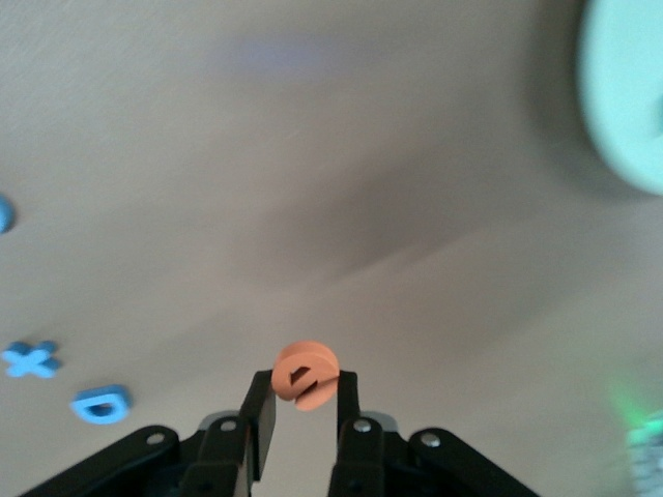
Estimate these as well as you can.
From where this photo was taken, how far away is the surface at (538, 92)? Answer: It's roughly 21.5 cm from the lens.
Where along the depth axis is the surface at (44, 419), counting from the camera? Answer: 28.4 cm from the camera.
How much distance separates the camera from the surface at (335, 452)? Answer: It's 35.4 cm away.
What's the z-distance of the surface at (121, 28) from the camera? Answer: Around 17.4 cm.
